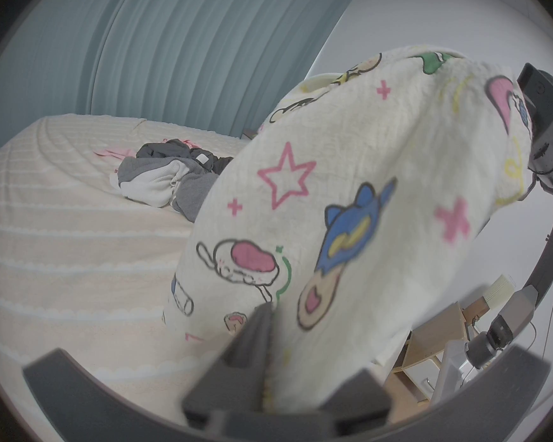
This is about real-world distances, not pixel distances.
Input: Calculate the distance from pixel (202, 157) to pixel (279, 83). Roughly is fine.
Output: About 147 centimeters.
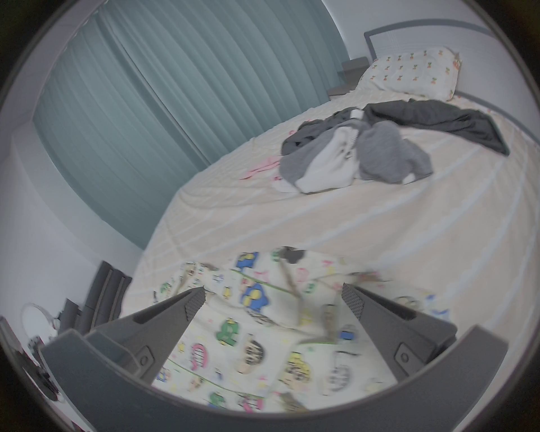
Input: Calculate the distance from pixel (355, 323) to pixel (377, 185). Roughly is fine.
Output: About 23 centimeters.
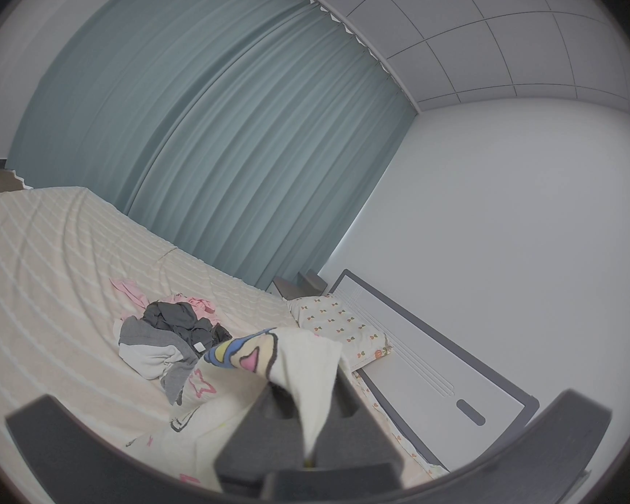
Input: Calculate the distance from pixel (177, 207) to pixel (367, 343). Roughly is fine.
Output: About 151 centimeters.
